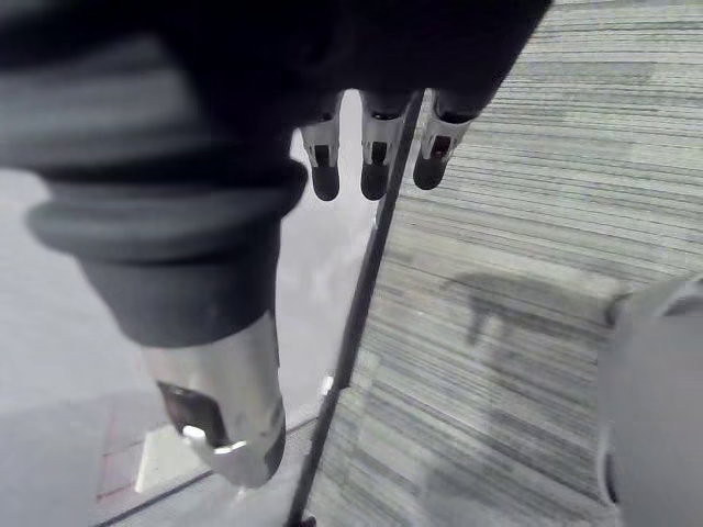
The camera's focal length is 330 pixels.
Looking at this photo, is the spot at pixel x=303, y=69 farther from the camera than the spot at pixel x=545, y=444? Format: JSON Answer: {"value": false}
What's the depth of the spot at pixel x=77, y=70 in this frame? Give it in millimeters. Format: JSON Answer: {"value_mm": 36}
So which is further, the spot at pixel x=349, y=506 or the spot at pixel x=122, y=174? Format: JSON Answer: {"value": "spot at pixel x=349, y=506"}
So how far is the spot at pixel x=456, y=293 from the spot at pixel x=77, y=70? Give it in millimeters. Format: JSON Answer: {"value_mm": 614}
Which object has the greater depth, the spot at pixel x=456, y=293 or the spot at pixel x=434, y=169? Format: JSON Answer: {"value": "spot at pixel x=456, y=293"}
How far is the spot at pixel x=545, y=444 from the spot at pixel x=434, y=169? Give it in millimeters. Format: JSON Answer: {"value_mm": 556}
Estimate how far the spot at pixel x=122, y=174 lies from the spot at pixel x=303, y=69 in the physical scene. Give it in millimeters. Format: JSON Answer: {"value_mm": 29}
